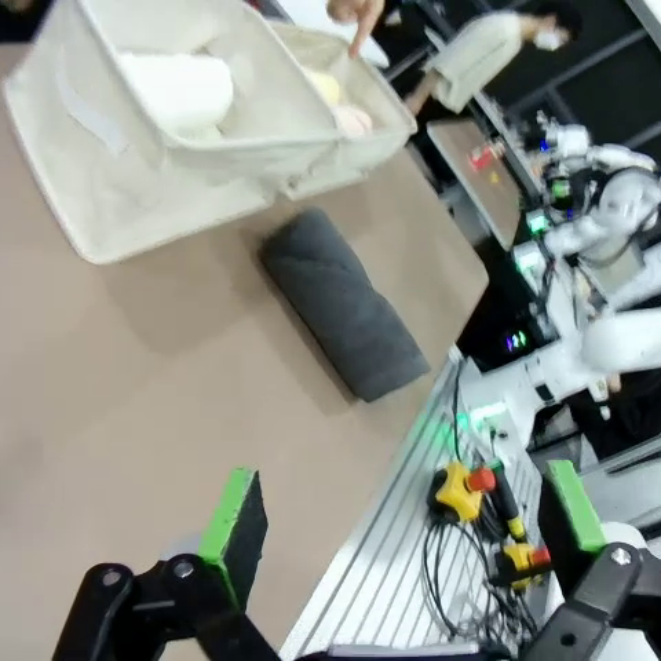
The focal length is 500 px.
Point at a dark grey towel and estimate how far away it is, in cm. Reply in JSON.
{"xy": [366, 343], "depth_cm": 49.4}
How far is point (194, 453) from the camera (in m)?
0.348
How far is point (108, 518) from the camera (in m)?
0.269
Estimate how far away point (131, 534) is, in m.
0.277
